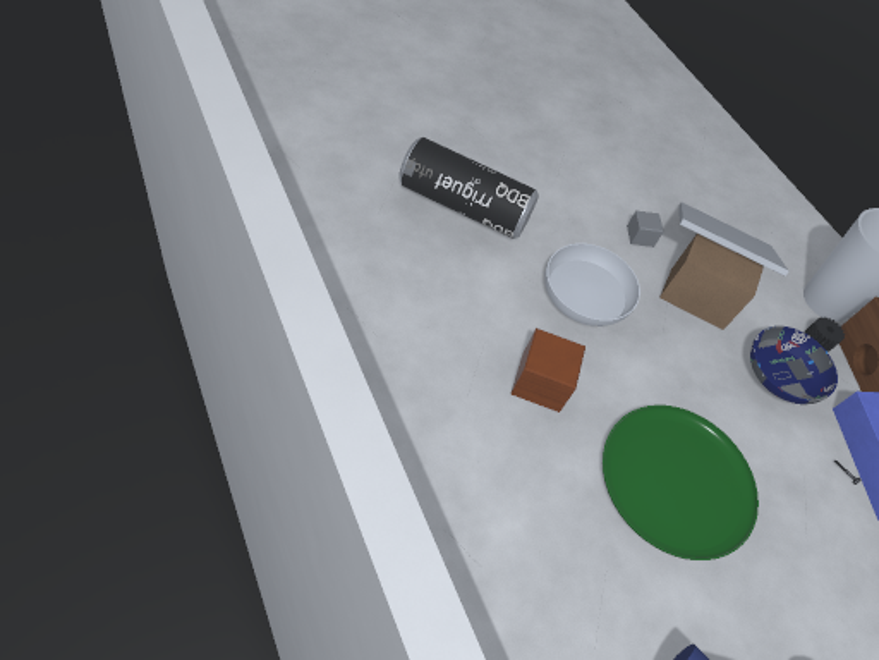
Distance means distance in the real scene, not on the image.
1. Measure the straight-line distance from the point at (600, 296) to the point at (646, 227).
Approx. 3.9in.
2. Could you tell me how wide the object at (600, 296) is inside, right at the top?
Approx. 3.5in.
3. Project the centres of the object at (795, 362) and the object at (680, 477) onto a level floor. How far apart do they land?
Approx. 6.9in.
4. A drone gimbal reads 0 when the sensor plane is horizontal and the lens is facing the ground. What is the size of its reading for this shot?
Approx. 36°.
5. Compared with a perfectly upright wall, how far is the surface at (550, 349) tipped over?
Approx. 90°.
